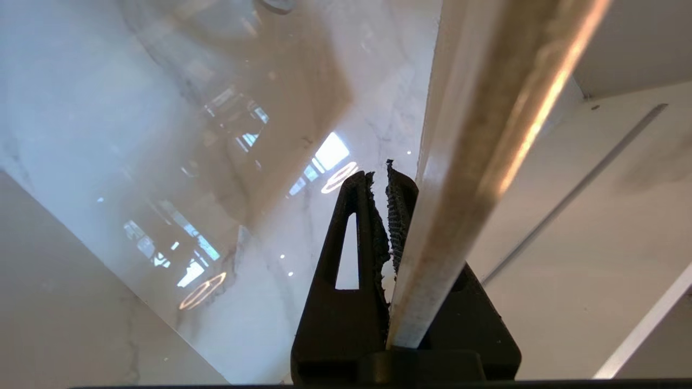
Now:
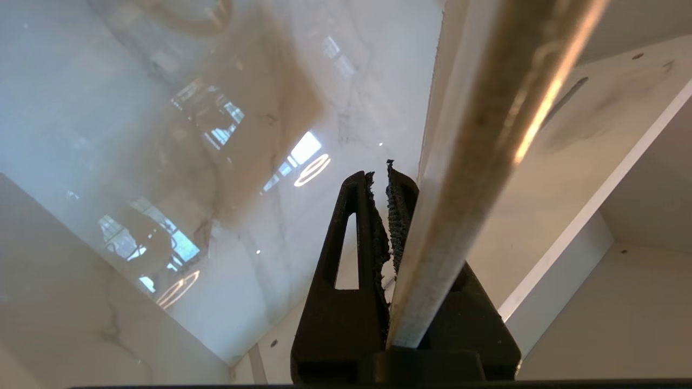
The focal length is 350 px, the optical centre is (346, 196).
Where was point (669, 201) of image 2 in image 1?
out of view
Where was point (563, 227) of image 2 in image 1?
[655, 299]
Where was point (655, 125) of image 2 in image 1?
out of view
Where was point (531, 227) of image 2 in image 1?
[608, 291]
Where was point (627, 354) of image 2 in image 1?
out of view
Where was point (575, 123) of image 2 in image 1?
[656, 160]
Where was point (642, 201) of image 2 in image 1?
out of view
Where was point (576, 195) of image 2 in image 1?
[668, 256]
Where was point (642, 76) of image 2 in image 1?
out of view
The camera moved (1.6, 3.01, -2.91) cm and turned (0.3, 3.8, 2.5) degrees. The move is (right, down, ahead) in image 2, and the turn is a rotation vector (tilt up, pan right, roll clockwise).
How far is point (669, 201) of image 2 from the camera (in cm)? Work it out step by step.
Same point in image 1: out of view, so can't triangulate
Estimated depth ≈ 40.5 cm
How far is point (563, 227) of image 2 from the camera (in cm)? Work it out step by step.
Same point in image 1: (655, 299)
Lens distortion: small
With the camera's turn undone = (655, 299) rotated by (-0.3, -3.8, -2.5) degrees = (620, 283)
Parallax in x = 620 − 563 = 57 px
Pixels from centre = 620 − 346 = 274 px
Depth = (focal length × move right − pixels from centre × move ahead) ÷ parallax = (350 × 1.6 − 274 × (-2.91)) ÷ 57 = (560 − (-797.34)) ÷ 57 = 1357.34 ÷ 57 = 23.8 cm
